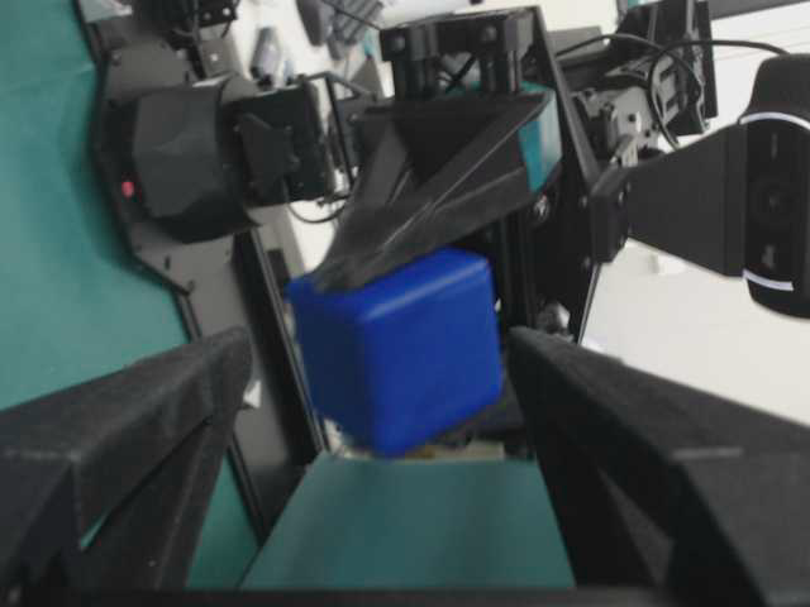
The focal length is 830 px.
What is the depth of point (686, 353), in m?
2.412
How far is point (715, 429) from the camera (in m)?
0.096
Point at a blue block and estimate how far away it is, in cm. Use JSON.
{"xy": [400, 350], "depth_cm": 19.6}
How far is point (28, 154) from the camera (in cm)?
53.3
